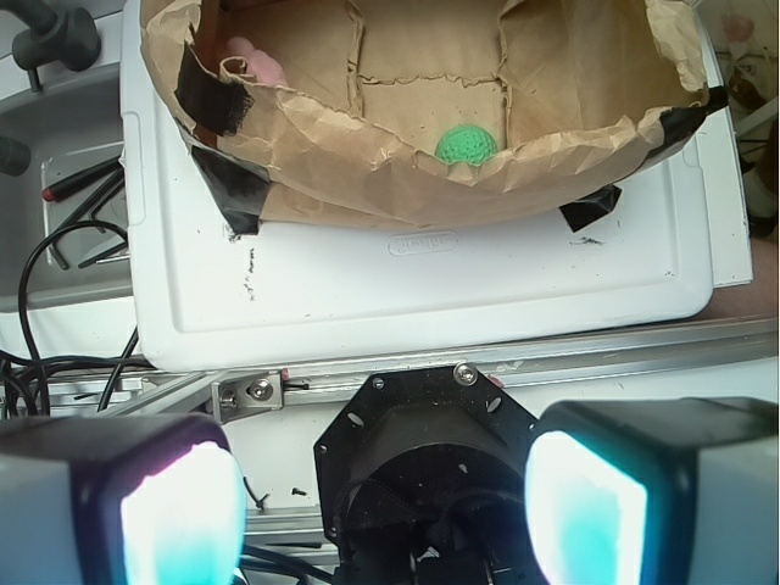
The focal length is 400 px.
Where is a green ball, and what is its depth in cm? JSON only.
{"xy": [469, 145], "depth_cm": 23.8}
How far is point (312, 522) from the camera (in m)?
0.290
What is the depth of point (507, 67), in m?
0.267
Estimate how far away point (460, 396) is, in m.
0.267
